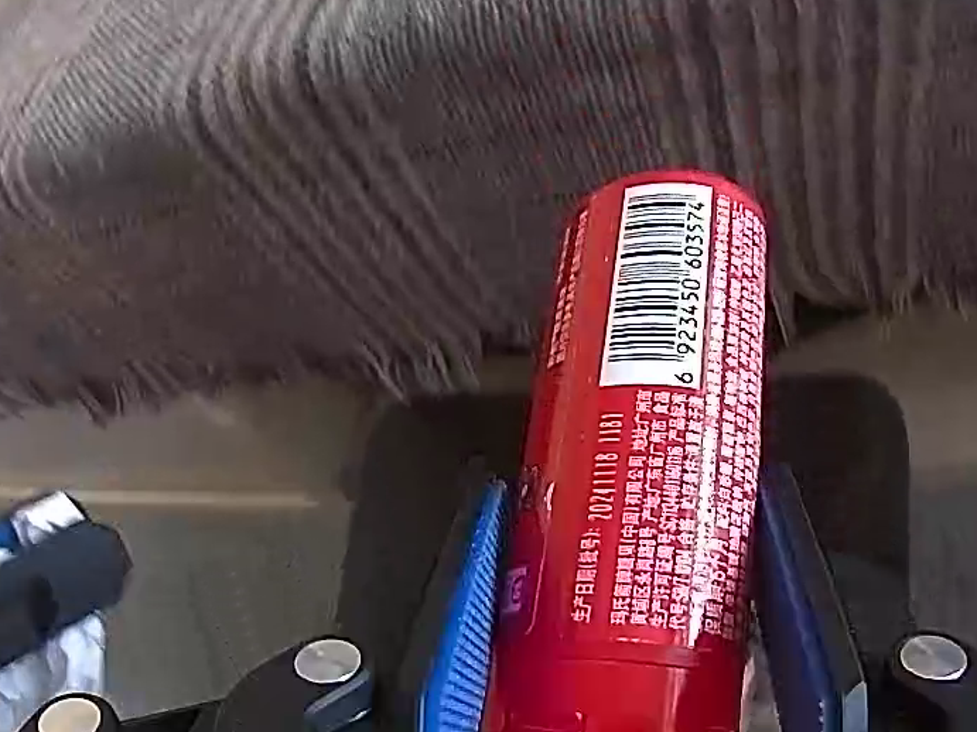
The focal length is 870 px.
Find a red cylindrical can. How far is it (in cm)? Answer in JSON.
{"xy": [624, 578], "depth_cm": 10.1}
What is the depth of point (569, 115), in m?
0.190
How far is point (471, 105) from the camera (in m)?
0.188
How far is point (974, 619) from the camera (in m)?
0.413
